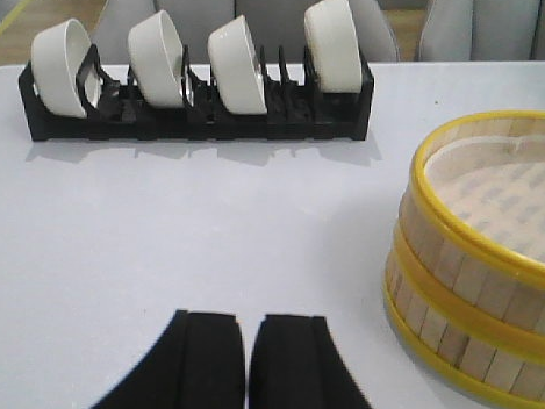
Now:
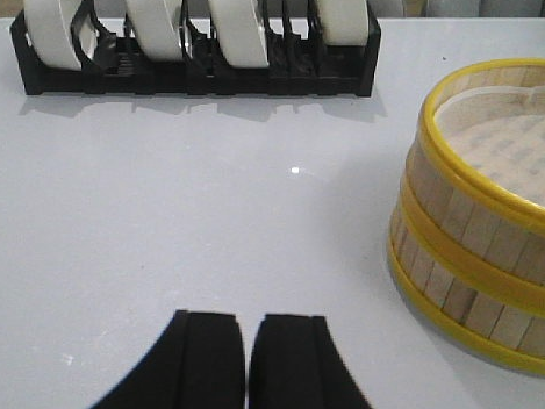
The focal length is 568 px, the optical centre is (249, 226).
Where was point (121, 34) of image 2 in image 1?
[124, 82]
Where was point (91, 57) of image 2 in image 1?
[95, 105]
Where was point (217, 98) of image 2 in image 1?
[217, 143]
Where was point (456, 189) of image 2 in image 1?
[446, 239]
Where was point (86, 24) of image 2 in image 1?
[91, 74]
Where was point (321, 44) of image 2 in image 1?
[317, 92]
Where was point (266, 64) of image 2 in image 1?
[264, 111]
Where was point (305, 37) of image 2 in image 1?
[301, 84]
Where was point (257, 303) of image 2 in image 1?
hidden
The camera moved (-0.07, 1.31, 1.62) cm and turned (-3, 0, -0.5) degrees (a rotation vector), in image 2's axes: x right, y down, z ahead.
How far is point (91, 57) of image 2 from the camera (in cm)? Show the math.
In image 1: (95, 105)
Lens distortion: small
Without the rotation = (95, 105) rotated by (3, 0, 0.5) degrees = (94, 72)
Shift in y = 72 - 57 = 15 px
Pixels from centre = 72 - 226 = -154 px
Depth = (focal length × move down - pixels from centre × move ahead) / shift = (568 × 1.31 - (-154) × 1.62) / 15 = (744.08 - (-249.48)) / 15 = 993.56 / 15 = 66.2 cm
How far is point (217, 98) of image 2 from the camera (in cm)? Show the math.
In image 1: (217, 143)
Lens distortion: small
Without the rotation = (217, 143) rotated by (3, 0, 0.5) degrees = (218, 112)
Shift in y = 112 - 98 = 14 px
Pixels from centre = 112 - 226 = -114 px
Depth = (focal length × move down - pixels from centre × move ahead) / shift = (568 × 1.31 - (-114) × 1.62) / 14 = (744.08 - (-184.68)) / 14 = 928.76 / 14 = 66.3 cm
